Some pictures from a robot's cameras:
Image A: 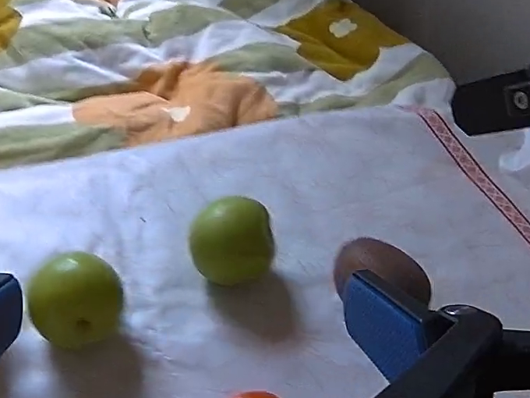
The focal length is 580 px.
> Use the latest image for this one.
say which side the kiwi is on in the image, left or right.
right
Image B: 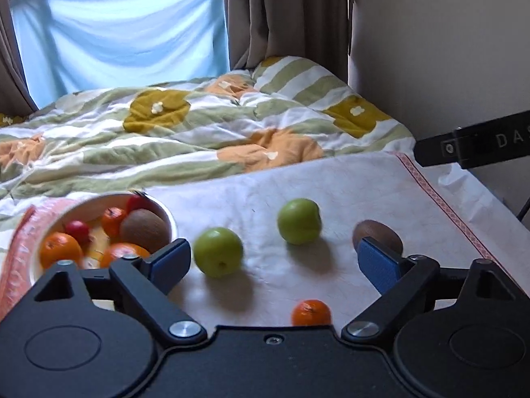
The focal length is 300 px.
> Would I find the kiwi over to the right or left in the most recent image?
right
